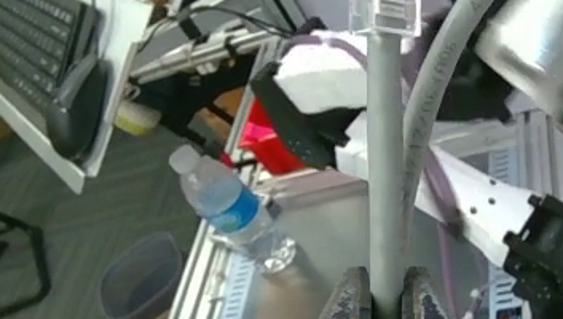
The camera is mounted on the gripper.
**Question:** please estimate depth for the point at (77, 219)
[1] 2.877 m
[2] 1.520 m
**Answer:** [1]

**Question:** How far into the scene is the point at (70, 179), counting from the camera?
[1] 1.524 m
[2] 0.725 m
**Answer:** [2]

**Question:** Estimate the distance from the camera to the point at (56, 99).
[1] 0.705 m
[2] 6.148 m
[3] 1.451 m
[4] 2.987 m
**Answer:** [1]

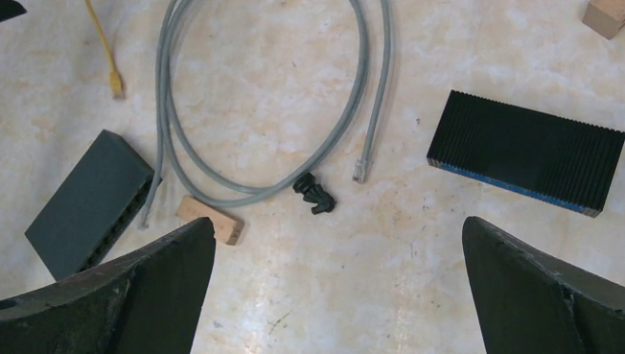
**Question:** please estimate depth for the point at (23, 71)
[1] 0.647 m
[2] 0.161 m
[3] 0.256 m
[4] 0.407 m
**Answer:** [1]

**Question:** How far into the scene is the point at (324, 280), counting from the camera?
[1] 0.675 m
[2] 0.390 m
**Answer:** [2]

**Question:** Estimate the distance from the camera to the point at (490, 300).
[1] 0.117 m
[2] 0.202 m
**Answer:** [1]

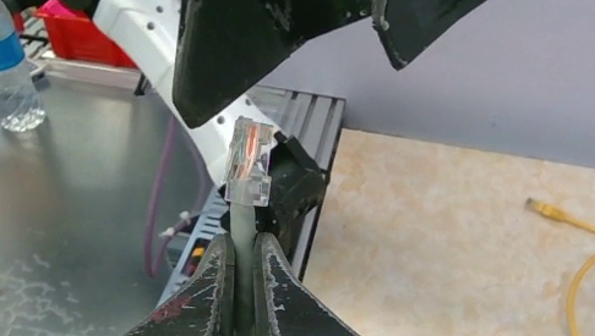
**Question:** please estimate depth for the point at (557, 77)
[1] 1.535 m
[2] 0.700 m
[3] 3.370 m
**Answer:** [2]

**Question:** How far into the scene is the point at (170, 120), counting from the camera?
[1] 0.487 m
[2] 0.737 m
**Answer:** [2]

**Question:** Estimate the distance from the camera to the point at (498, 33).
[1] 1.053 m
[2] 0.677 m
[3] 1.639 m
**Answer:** [2]

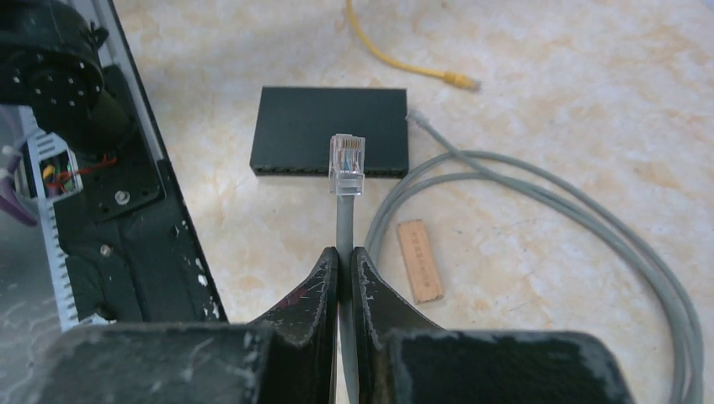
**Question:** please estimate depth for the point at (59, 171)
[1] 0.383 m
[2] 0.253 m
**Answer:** [1]

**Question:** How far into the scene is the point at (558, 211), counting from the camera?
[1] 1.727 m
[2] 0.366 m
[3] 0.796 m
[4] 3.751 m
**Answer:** [2]

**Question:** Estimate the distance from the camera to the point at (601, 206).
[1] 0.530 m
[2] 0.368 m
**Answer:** [2]

